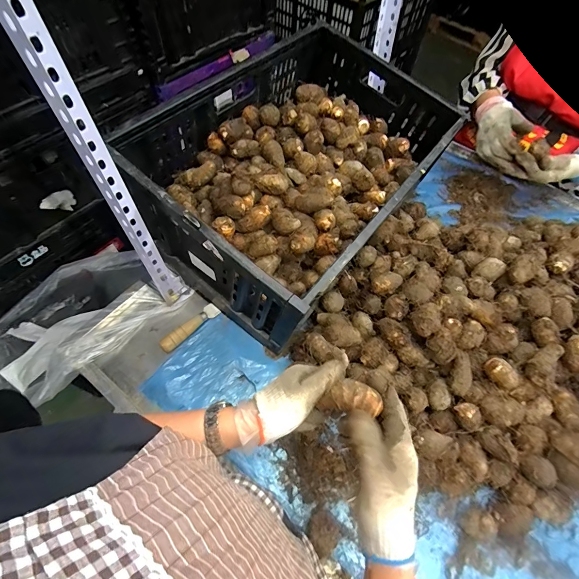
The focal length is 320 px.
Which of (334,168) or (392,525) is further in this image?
(334,168)

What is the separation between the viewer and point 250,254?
1.851 ft

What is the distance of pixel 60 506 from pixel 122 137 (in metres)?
0.488

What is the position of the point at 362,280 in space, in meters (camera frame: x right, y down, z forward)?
(0.151, -0.019, 0.670)

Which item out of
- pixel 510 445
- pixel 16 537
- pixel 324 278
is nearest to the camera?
pixel 16 537

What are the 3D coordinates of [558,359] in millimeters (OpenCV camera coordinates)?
(432, 112, 518)

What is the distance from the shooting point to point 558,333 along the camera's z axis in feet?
1.783

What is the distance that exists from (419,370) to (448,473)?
0.516 ft

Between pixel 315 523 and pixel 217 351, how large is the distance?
12.38 inches

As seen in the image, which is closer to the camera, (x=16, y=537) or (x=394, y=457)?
(x=16, y=537)

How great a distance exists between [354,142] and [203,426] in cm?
60.2

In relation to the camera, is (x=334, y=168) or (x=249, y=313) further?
(x=334, y=168)

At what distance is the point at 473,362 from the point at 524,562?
0.941 feet

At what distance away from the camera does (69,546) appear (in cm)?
17.4

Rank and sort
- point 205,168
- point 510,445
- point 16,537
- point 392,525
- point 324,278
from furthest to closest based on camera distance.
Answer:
point 205,168
point 510,445
point 324,278
point 392,525
point 16,537

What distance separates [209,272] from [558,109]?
2.867 ft

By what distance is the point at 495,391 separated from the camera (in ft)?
1.745

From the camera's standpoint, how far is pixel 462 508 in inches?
19.85

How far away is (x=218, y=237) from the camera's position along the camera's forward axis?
438mm

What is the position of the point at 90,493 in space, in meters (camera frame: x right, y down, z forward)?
(-0.128, 0.131, 0.208)

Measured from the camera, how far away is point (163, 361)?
0.590m

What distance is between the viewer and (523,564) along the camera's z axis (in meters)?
0.471

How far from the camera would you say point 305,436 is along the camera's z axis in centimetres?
52.2
